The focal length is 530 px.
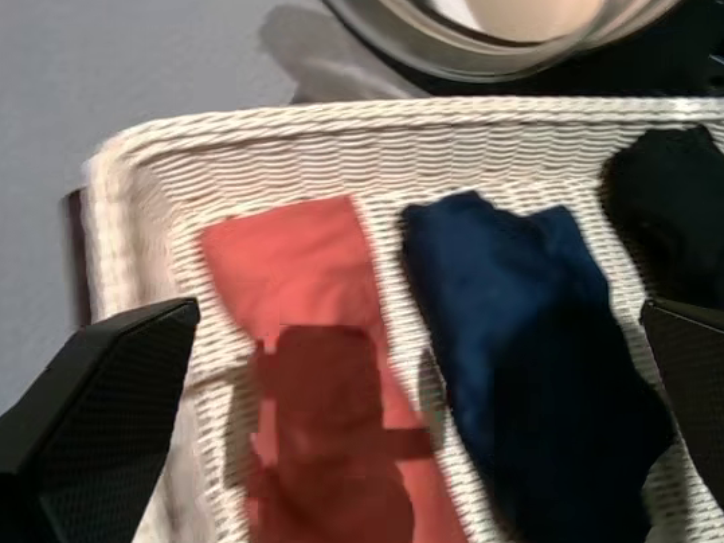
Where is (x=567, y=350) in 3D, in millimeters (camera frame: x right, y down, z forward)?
(113, 43, 287)

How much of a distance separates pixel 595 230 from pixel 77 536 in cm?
36.3

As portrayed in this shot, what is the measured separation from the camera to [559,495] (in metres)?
0.259

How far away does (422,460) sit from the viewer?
0.867 ft

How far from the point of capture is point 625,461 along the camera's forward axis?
0.277 m

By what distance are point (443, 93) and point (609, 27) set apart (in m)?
0.130

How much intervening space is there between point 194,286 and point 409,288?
0.125m

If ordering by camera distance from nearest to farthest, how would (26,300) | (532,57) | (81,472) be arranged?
1. (81,472)
2. (532,57)
3. (26,300)

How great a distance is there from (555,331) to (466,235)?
7.2 centimetres

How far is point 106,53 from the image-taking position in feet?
2.434

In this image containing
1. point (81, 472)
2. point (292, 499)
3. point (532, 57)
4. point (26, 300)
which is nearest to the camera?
point (81, 472)

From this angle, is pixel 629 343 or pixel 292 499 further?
pixel 629 343

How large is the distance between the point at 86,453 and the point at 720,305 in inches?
13.53

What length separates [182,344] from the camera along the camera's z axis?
9.9 cm

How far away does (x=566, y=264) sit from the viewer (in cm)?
32.1

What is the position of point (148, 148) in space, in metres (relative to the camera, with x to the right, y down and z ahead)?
(-0.107, -0.062, 0.262)

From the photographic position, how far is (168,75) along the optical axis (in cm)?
73.7

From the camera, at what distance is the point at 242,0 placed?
783 mm

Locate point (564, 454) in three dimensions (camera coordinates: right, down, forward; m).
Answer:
(0.103, 0.093, 0.266)

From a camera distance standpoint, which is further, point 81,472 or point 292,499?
point 292,499

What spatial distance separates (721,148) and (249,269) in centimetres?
34.9

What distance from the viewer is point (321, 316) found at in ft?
0.867
